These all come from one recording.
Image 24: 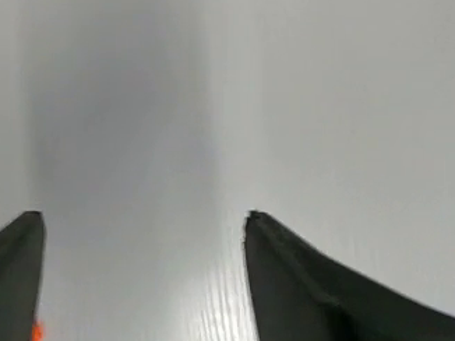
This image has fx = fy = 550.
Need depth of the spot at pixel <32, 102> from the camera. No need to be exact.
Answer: 36 centimetres
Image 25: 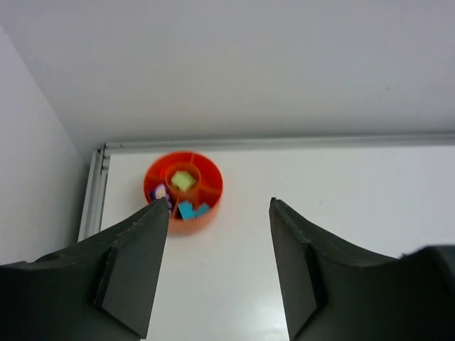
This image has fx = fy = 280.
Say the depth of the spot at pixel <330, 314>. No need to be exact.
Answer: 7 centimetres
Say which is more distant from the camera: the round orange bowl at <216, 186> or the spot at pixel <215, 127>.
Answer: the spot at pixel <215, 127>
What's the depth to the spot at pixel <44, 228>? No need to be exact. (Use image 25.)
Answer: 53 centimetres
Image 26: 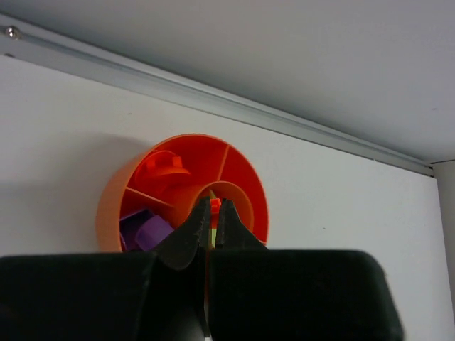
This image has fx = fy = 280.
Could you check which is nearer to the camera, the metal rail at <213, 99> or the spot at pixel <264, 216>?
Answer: the spot at pixel <264, 216>
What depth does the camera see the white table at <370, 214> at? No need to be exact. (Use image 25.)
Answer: 63 centimetres
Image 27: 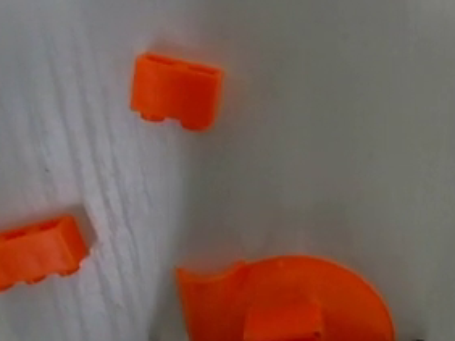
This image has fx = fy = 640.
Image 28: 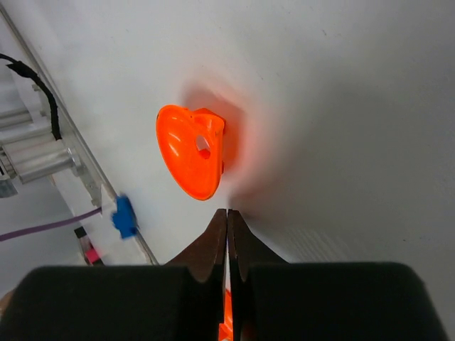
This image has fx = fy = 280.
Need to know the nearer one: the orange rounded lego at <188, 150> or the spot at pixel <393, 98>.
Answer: the spot at pixel <393, 98>
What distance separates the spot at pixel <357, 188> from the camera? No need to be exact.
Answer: 9 centimetres
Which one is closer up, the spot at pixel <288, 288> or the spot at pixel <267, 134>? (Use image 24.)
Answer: the spot at pixel <288, 288>
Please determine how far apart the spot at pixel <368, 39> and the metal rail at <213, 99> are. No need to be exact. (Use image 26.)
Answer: 20 centimetres
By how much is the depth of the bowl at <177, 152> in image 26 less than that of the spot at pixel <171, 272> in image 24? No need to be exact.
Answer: 10 centimetres
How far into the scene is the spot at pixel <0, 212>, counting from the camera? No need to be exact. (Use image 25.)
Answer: 41 centimetres
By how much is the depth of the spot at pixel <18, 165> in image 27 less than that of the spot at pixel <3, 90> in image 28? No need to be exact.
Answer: 51 centimetres
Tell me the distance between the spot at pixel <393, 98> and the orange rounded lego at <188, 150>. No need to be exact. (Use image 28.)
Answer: 9 centimetres
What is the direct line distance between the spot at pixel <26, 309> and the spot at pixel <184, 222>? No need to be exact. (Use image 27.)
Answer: 4 centimetres
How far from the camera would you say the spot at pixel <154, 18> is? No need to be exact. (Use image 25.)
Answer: 45 centimetres
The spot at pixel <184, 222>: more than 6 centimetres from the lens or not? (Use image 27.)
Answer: yep
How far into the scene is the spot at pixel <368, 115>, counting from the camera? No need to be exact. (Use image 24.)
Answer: 38 centimetres
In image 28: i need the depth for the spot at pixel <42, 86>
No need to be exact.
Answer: 36 centimetres
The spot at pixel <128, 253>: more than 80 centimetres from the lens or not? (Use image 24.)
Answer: nope
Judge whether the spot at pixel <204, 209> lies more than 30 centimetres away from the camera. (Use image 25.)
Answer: yep
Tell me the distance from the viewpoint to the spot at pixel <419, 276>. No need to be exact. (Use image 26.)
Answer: 71 centimetres
